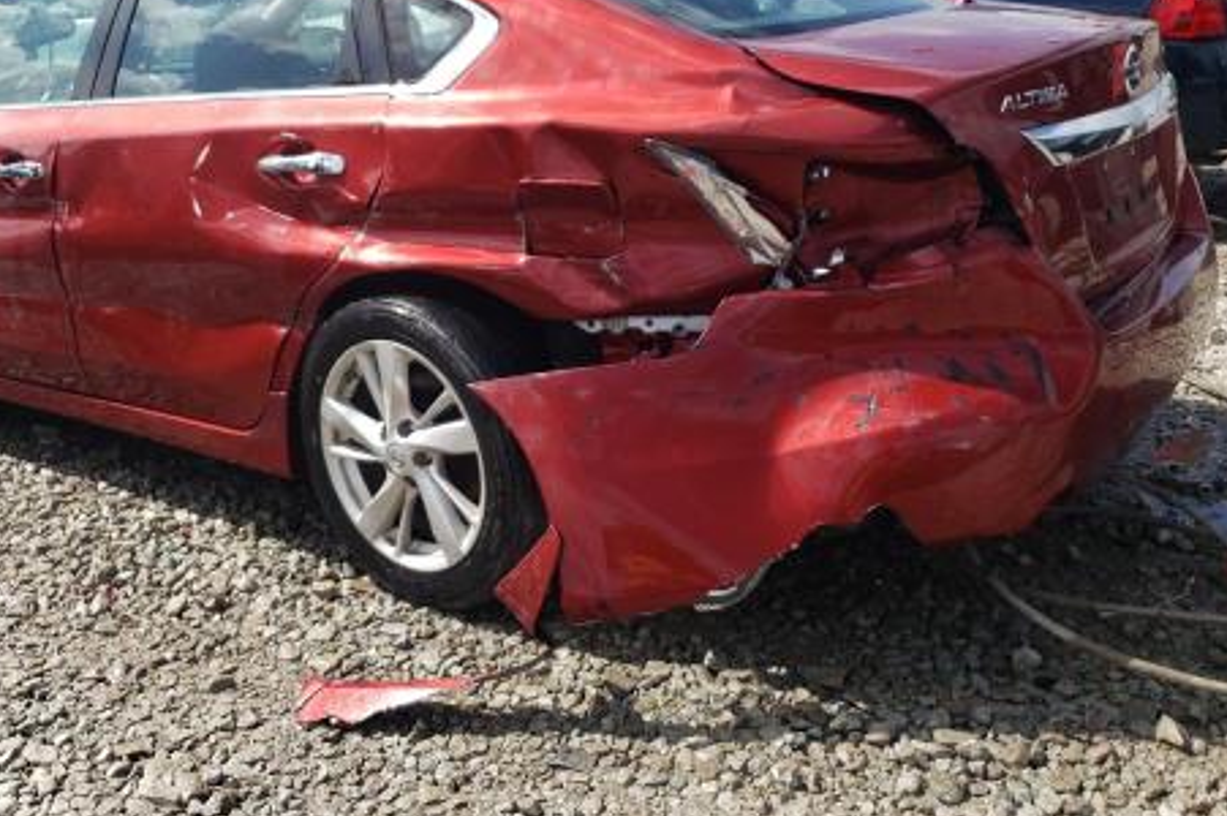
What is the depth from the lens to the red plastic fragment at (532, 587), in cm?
297.5
